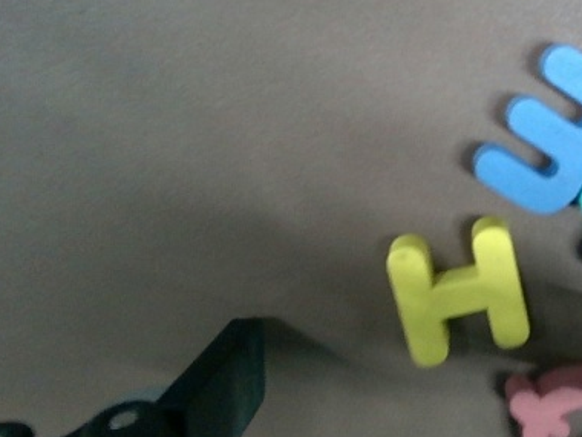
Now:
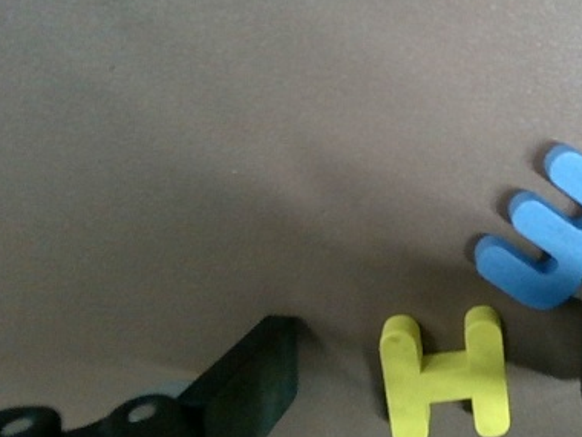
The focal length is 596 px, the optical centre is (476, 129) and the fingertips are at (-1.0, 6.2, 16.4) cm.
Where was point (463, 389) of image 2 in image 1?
[477, 300]
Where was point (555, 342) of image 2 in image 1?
[564, 244]
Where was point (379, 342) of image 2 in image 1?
[386, 263]
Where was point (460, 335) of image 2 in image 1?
[468, 245]
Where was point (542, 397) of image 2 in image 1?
[559, 301]
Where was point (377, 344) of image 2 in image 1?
[385, 266]
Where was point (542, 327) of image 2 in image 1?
[549, 230]
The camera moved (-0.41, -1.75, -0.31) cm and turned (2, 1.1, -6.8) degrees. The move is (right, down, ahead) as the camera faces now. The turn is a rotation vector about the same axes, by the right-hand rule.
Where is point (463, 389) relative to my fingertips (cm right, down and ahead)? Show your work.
Same point in image 1: (477, 300)
Lens distortion: small
Corrected for the turn = (477, 300) rotated by (-2, -1.1, 6.8) degrees = (444, 321)
Parallax in y = 321 - 389 = -68 px
Pixels from centre = 321 - 129 = 192 px
Depth = (focal length * move down - pixels from centre * move ahead) / parallax = (596 * (-1.75) - 192 * (-0.31)) / (-68) = (-1043 - (-59.52)) / (-68) = -983.48 / (-68) = 14.5 cm
Right of the camera = (x - centre x) * depth / focal length = (463 - 476) * 14.5 / 596 = -0.3 cm
Down from the camera = (y - centre y) * depth / focal length = (389 - 129) * 14.5 / 596 = 6.3 cm
From the fingertips = (right, down, depth) - fingertips = (-0.3, 6.3, 14.5) - (-1.0, 6.2, 16.4) = (0.7, 0.1, -1.9) cm
Between the fingers? yes
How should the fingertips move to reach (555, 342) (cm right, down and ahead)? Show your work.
Same point in image 1: (564, 244)
Lens distortion: small
Corrected for the turn = (564, 244) rotated by (-2, -1.1, 6.8) degrees = (537, 274)
Parallax in y = 274 - 342 = -68 px
Pixels from centre = 274 - 129 = 145 px
Depth = (focal length * move down - pixels from centre * move ahead) / parallax = (596 * (-1.75) - 145 * (-0.31)) / (-68) = (-1043 - (-44.95)) / (-68) = -998.05 / (-68) = 14.7 cm
Right of the camera = (x - centre x) * depth / focal length = (555 - 476) * 14.7 / 596 = 1.9 cm
Down from the camera = (y - centre y) * depth / focal length = (342 - 129) * 14.7 / 596 = 5.3 cm
From the fingertips = (right, down, depth) - fingertips = (1.9, 5.3, 14.7) - (-1.0, 6.2, 16.4) = (2.9, -0.9, -1.7) cm
Between the fingers? maybe
